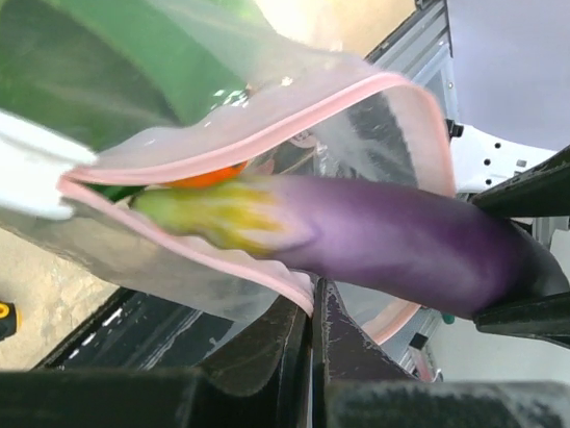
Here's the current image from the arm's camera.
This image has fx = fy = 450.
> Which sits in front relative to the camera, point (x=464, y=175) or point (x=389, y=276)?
Point (x=389, y=276)
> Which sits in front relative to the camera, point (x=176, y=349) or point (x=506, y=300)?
Point (x=506, y=300)
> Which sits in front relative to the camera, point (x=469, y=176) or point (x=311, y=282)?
Point (x=311, y=282)
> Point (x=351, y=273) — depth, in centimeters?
15.1 centimeters
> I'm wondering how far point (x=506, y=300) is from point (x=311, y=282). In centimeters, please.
9.6 centimeters
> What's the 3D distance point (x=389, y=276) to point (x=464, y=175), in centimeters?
28.9 centimeters
